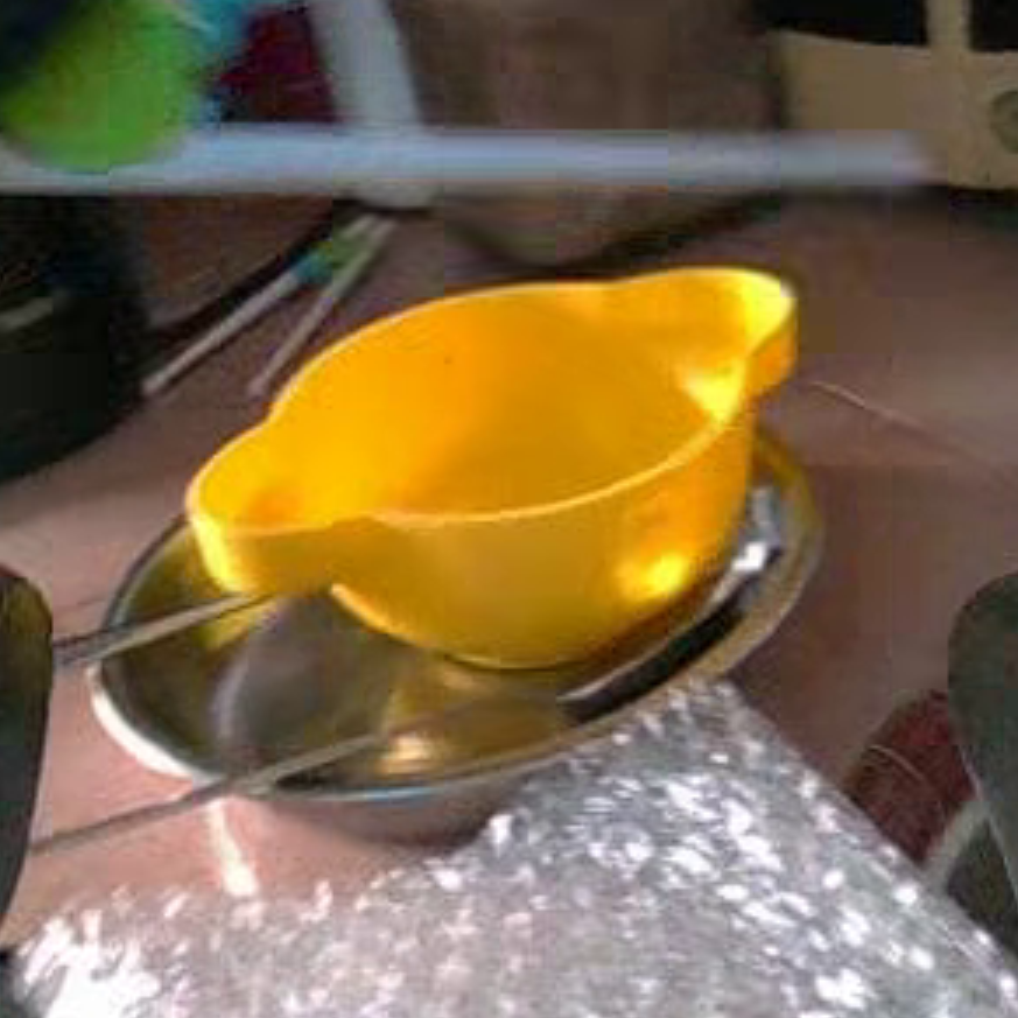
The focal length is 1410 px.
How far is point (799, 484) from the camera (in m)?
0.301
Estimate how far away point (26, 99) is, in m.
0.179
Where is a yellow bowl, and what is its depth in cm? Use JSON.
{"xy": [502, 470], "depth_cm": 35.1}
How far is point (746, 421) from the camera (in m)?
0.291
